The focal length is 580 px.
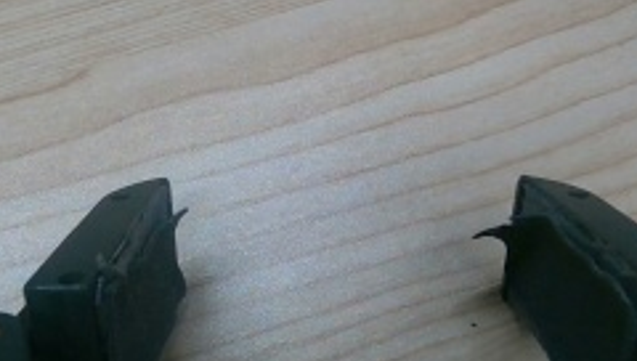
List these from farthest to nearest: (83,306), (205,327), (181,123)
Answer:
(181,123) > (205,327) > (83,306)

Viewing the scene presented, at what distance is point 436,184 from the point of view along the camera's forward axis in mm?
120

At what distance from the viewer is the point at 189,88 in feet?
0.429

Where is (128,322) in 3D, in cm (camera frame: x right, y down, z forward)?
(-2.4, 1.8, 7.1)

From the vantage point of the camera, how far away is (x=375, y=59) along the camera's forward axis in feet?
0.450

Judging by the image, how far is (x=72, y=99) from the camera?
0.128 meters

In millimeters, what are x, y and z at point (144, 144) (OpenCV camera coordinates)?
(-37, -7, 123)

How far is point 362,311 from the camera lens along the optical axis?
0.105 meters

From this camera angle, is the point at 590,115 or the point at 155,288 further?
the point at 590,115

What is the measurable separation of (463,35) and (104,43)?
0.085 meters

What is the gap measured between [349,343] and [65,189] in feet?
0.214

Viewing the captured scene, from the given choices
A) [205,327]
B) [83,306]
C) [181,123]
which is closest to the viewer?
[83,306]

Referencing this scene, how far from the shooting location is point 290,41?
5.48 inches

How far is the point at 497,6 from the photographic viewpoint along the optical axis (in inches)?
5.78

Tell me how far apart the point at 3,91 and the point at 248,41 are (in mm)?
56

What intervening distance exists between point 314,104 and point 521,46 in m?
0.052

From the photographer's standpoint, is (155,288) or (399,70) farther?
(399,70)

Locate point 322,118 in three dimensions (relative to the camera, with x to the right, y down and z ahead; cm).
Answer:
(0.1, -1.3, 12.8)

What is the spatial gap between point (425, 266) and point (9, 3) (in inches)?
4.66

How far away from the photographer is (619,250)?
0.072 meters

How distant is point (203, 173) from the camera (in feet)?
0.392

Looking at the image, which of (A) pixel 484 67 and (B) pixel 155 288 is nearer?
(B) pixel 155 288
